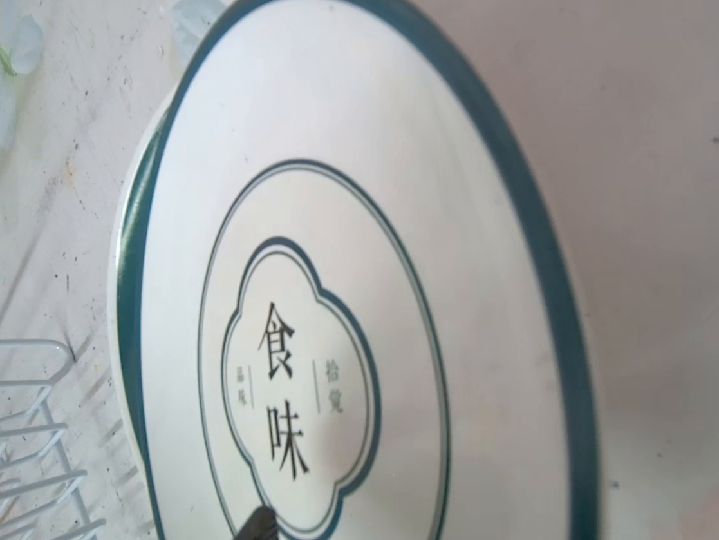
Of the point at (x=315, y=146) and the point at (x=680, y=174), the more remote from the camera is the point at (x=315, y=146).
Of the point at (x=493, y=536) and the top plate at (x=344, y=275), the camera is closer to the point at (x=493, y=536).
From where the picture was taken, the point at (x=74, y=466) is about 27cm away.
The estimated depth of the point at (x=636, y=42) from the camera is 10cm.
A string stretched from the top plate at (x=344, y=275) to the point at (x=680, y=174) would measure 8cm.
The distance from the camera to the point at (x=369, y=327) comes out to 12cm.
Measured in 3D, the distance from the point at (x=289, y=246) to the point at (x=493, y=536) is 9cm.
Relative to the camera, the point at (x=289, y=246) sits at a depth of 13cm.
